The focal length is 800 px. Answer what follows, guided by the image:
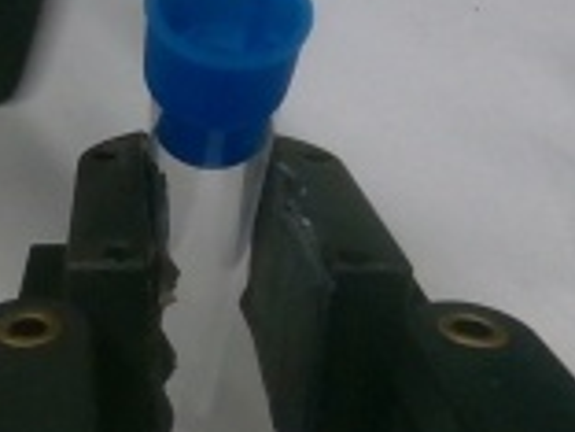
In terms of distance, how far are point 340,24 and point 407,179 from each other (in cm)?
7.1

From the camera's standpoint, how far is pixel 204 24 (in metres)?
0.068

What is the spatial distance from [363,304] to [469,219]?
0.604ft

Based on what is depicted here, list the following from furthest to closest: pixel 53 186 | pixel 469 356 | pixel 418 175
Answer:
pixel 418 175 → pixel 53 186 → pixel 469 356

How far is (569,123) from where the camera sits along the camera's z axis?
0.925ft

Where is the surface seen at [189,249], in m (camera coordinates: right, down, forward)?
(-0.010, 0.003, 0.085)

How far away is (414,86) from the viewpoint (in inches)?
11.18

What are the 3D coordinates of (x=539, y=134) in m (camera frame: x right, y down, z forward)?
(0.079, -0.027, 0.278)

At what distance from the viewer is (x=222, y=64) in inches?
2.51

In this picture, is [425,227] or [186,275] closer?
[186,275]

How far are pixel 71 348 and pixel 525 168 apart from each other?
22.4 cm

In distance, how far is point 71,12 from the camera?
28.6 centimetres

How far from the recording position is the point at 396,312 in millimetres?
78

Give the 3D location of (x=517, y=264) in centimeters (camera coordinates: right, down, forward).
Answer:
(6.4, 1.3, 24.8)

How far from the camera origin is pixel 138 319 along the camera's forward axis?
7.2 centimetres

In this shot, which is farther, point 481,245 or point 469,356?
point 481,245

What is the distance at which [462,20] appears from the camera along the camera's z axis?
306 millimetres

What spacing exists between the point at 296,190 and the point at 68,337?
0.032 metres

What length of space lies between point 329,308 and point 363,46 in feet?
0.748

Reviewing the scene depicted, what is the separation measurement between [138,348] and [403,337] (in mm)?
24

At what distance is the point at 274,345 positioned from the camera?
0.295 ft

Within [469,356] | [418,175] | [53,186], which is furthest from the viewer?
[418,175]
